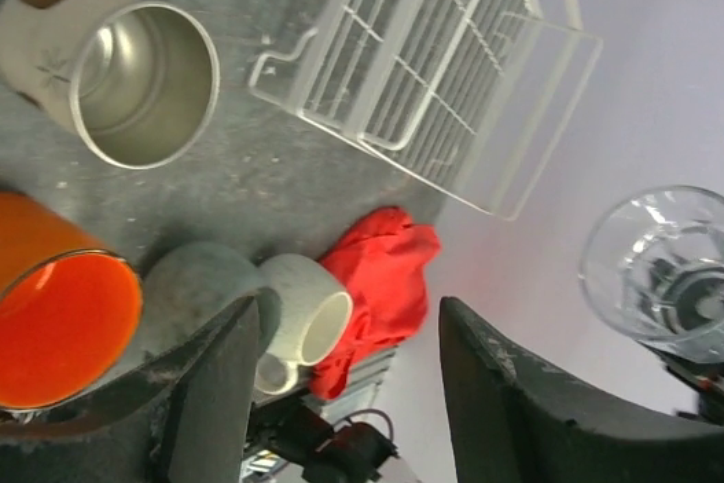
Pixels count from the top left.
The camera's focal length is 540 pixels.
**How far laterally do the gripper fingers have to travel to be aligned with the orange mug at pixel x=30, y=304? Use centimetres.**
18.9 left

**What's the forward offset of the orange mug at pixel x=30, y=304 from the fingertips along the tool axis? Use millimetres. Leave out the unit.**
90

